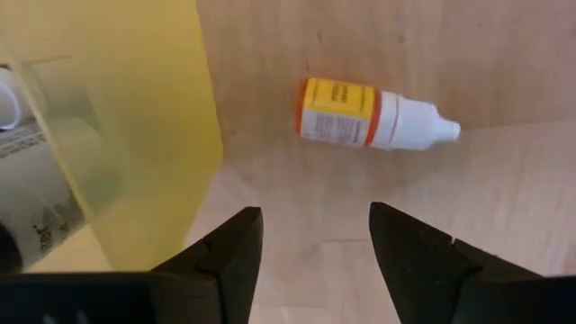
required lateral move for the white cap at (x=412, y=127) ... right
